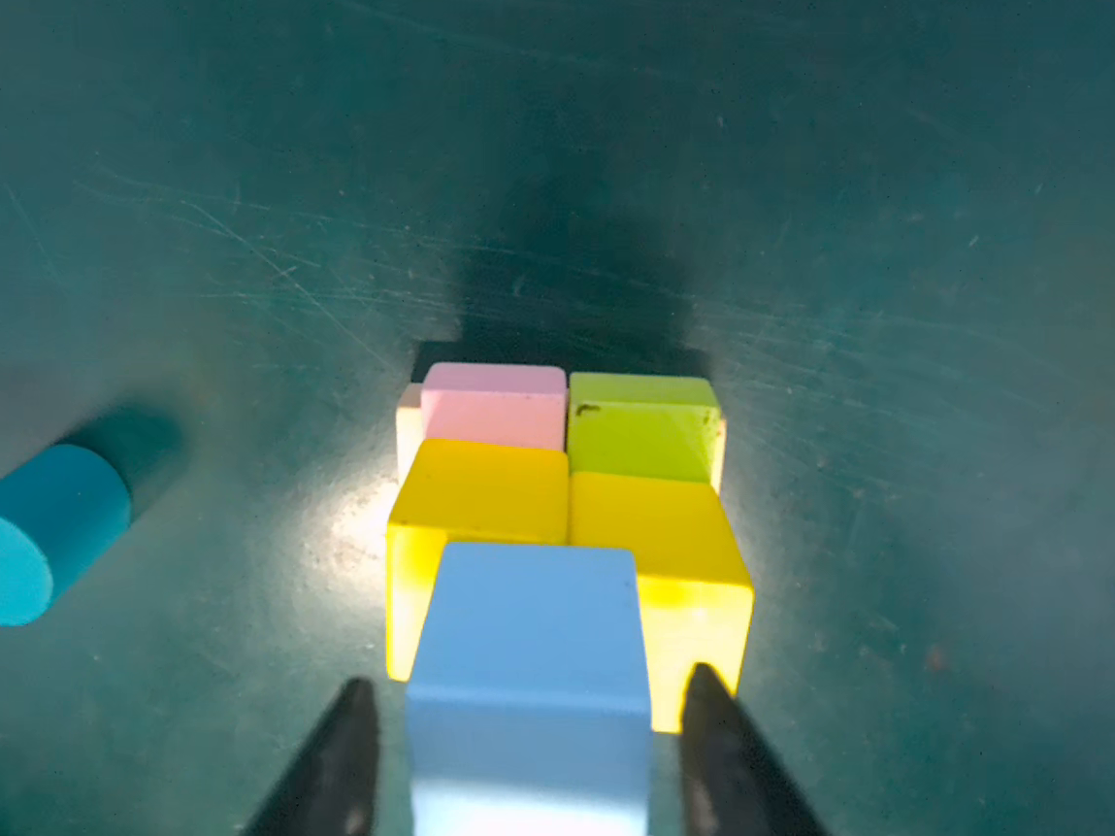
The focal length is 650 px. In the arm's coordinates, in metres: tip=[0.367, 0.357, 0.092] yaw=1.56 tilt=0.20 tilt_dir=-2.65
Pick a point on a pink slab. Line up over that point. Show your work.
Pink slab: pixel (493, 403)
Spot straight below the gripper: (506, 707)
Gap right in the picture ≈ -0.006 m
Gap up in the picture ≈ 0.025 m
Picture right, in the arm's axes = (cos(yaw), sin(yaw)) = (cos(1.56), sin(1.56)) = (0.011, 1.000)
Picture up, in the arm's axes = (-sin(yaw), cos(yaw)) = (-1.000, 0.011)
Move = gap right × picture right + gap up × picture up = -0.006 × (0.011, 1.000) + 0.025 × (-1.000, 0.011) = (-0.025, -0.006) m
Target = tip + move = (0.367, 0.357) + (-0.025, -0.006) = (0.342, 0.351) m
Length of the move = √((-0.025)² + (-0.006)²) = 0.026 m
Lined up to begin with (within 0.02 m)? 0.026 ≥ 0.02, so no
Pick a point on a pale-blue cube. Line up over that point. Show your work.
Pale-blue cube: pixel (526, 707)
Spot straight below the gripper: (506, 707)
Gap right in the picture ≈ 0.004 m
Gap up in the picture ≈ 0.013 m
Picture right, in the arm's axes = (cos(yaw), sin(yaw)) = (cos(1.56), sin(1.56)) = (0.011, 1.000)
Picture up, in the arm's axes = (-sin(yaw), cos(yaw)) = (-1.000, 0.011)
Move = gap right × picture right + gap up × picture up = 0.004 × (0.011, 1.000) + 0.013 × (-1.000, 0.011) = (-0.013, 0.004) m
Target = tip + move = (0.367, 0.357) + (-0.013, 0.004) = (0.354, 0.361) m
Length of the move = √((-0.013)² + 0.004²) = 0.014 m
Lined up to begin with (within 0.02 m)? 0.014 < 0.02, so yes
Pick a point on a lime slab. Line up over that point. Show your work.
Lime slab: pixel (643, 424)
Spot straight below the gripper: (506, 707)
Gap right in the picture ≈ 0.024 m
Gap up in the picture ≈ 0.021 m
Picture right, in the arm's axes = (cos(yaw), sin(yaw)) = (cos(1.56), sin(1.56)) = (0.011, 1.000)
Picture up, in the arm's axes = (-sin(yaw), cos(yaw)) = (-1.000, 0.011)
Move = gap right × picture right + gap up × picture up = 0.024 × (0.011, 1.000) + 0.021 × (-1.000, 0.011) = (-0.021, 0.024) m
Target = tip + move = (0.367, 0.357) + (-0.021, 0.024) = (0.346, 0.381) m
Length of the move = √((-0.021)² + 0.024²) = 0.032 m
Lined up to begin with (within 0.02 m)? 0.032 ≥ 0.02, so no
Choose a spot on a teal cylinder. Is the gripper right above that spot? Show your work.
Teal cylinder: pixel (26, 533)
Spot straight below the gripper: (506, 707)
Gap right in the picture ≈ -0.114 m
Gap up in the picture ≈ -0.009 m, ignoring height (the point only appears above the landing spot because of the viewpoint)
Picture right, in the arm's axes = (cos(yaw), sin(yaw)) = (cos(1.56), sin(1.56)) = (0.011, 1.000)
Picture up, in the arm's axes = (-sin(yaw), cos(yaw)) = (-1.000, 0.011)
Move = gap right × picture right + gap up × picture up = -0.114 × (0.011, 1.000) + (-0.009) × (-1.000, 0.011) = (0.008, -0.114) m
Target = tip + move = (0.367, 0.357) + (0.008, -0.114) = (0.375, 0.243) m
Length of the move = √(0.008² + (-0.114)²) = 0.114 m
Lined up (within 0.02 m)? 0.114 ≥ 0.02, so no
